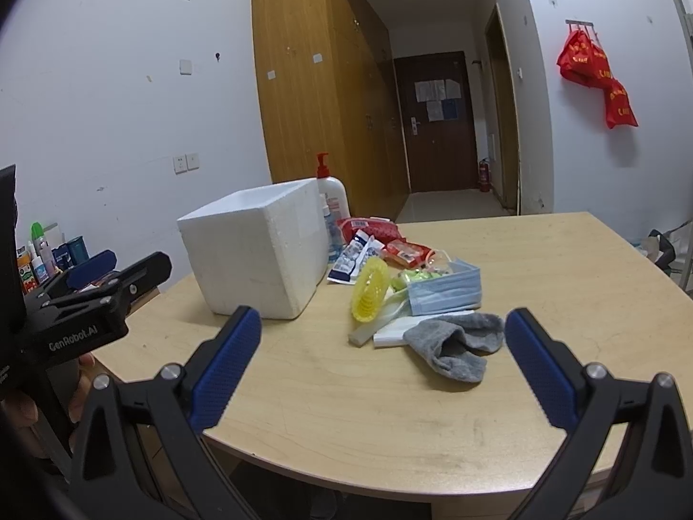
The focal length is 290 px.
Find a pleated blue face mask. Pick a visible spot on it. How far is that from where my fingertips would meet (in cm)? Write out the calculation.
Where the fingertips would meet: at (384, 305), depth ≈ 12.9 cm
Pleated blue face mask: at (459, 290), depth ≈ 33.8 cm
Forward = object depth − fingertip depth = 33.8 − 12.9 = 20.9 cm
Right of the fingertips ≈ 9.2 cm
Down from the fingertips ≈ 4.3 cm
Straight-line distance = √(forward² + right² + down²) = √(20.9² + 9.2² + 4.3²) = 23.2 cm
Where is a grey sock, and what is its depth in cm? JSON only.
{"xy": [459, 336], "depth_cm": 25.2}
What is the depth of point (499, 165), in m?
3.085
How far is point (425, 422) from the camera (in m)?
0.198
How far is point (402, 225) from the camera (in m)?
0.692
